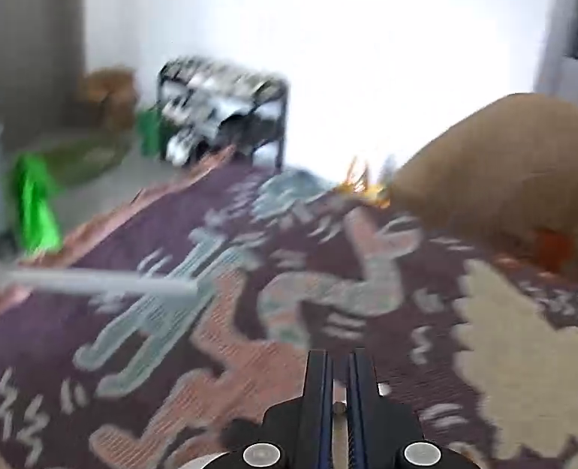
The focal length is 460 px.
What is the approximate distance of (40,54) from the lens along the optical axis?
2313mm

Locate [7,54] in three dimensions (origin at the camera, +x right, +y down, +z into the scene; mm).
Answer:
(-1626, -1019, 2134)

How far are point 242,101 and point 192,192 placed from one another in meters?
1.391

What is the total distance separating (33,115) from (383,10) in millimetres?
2100

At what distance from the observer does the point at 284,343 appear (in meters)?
0.392

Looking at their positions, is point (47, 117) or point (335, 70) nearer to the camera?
point (335, 70)

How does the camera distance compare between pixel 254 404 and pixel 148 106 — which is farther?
pixel 148 106

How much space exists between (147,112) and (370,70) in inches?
49.82

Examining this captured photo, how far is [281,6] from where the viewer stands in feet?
6.124

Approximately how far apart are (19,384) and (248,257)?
27.0 cm

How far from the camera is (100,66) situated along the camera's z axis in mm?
2640

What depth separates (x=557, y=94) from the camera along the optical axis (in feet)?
4.562

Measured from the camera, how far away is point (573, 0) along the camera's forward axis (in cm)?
120.6

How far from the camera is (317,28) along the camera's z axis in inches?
71.93

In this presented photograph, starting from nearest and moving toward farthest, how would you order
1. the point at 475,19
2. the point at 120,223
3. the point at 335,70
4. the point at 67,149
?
the point at 120,223 < the point at 475,19 < the point at 335,70 < the point at 67,149

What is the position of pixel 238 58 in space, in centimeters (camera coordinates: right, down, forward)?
(-25.8, -85.2, 212.4)

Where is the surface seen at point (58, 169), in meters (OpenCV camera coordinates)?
(-1.226, -0.344, 2.226)

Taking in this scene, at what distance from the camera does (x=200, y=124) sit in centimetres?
222.0

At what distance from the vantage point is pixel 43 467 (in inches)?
10.51

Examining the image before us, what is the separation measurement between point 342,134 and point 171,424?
70.86 inches

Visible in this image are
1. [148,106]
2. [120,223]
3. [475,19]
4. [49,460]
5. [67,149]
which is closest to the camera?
[49,460]

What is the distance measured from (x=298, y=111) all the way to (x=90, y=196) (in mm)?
1049

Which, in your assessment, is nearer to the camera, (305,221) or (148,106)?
(305,221)
